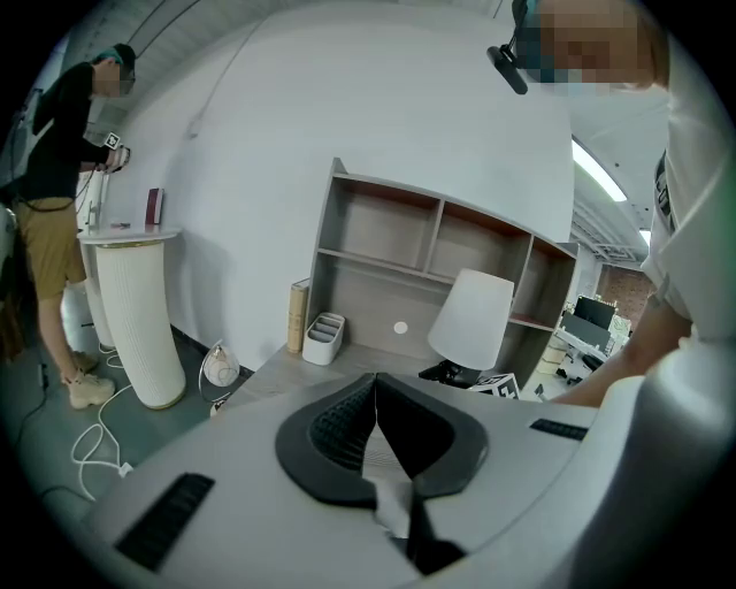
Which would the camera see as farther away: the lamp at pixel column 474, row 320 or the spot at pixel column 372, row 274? the spot at pixel column 372, row 274
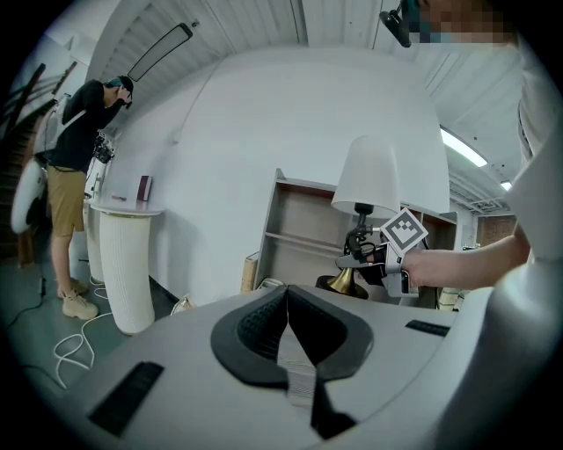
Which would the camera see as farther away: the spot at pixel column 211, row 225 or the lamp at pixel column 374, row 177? the spot at pixel column 211, row 225
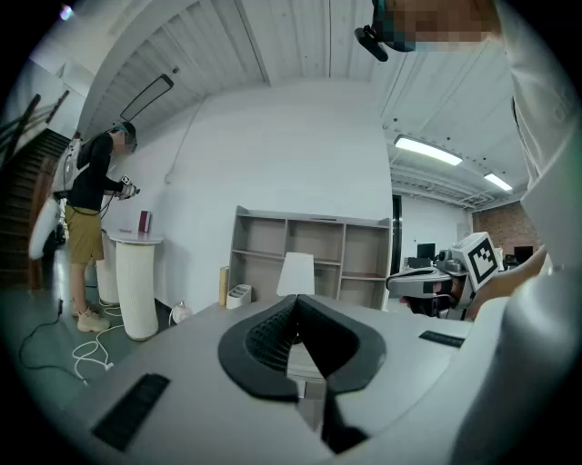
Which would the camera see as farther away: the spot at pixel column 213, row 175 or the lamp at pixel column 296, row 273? the spot at pixel column 213, row 175
